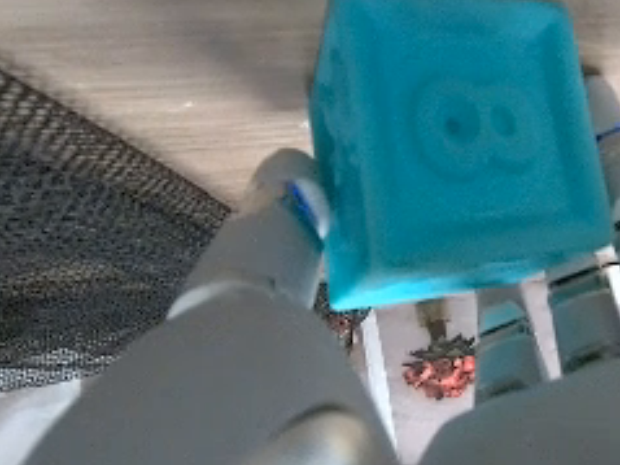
> What depth would a depth sensor at the camera report for the spot at pixel (439,81)?
0.106 metres.
> Guess how far the spot at pixel (84,305) is from the lens.
0.388 metres.
> How far off is the spot at pixel (374,63) from whoever took this picture?
0.109 metres.
> Is it the spot at pixel (390,406) or the spot at pixel (403,120) that's farther from the camera?
The spot at pixel (390,406).
